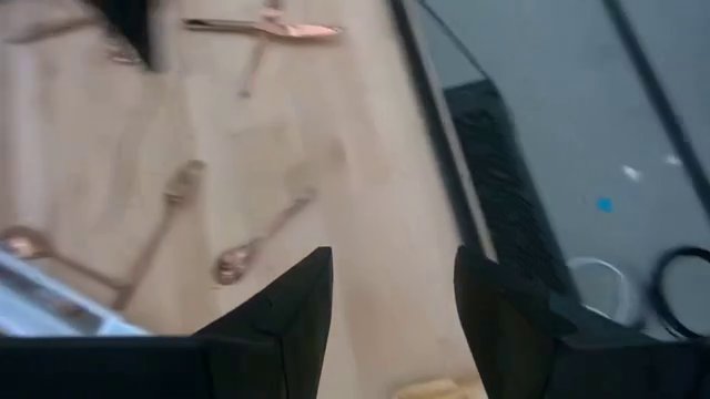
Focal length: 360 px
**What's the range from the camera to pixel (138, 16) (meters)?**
0.249 m

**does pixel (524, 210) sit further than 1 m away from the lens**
no

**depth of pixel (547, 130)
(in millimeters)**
1397 mm

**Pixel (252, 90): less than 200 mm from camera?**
no

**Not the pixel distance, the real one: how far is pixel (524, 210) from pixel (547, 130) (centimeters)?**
83.6 cm

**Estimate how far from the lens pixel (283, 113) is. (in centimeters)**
47.9 cm

